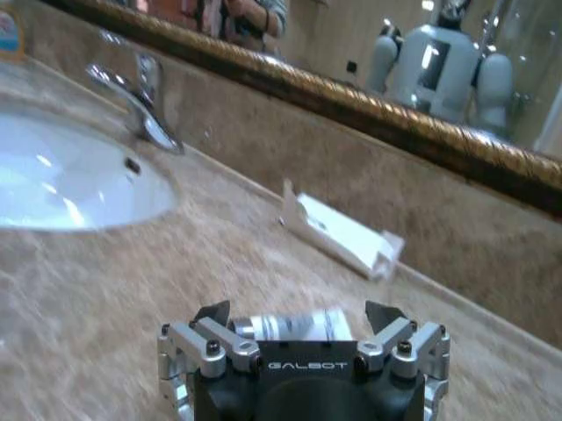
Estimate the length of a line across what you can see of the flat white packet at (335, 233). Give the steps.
True span ≈ 17.2 cm
Opposite edges: (282, 206), (396, 264)
Span in pixels = √((396 − 282)² + (264 − 206)²) = 128 px
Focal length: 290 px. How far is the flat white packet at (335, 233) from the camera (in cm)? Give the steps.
Distance = focal length × true span / span in pixels = 290 × 17.2 / 128 = 39.0 cm
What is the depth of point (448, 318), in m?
0.365
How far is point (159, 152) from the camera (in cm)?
54.0
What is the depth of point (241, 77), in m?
0.552
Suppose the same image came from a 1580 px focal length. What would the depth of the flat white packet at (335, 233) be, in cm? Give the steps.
Distance = focal length × true span / span in pixels = 1580 × 17.2 / 128 = 212.3 cm
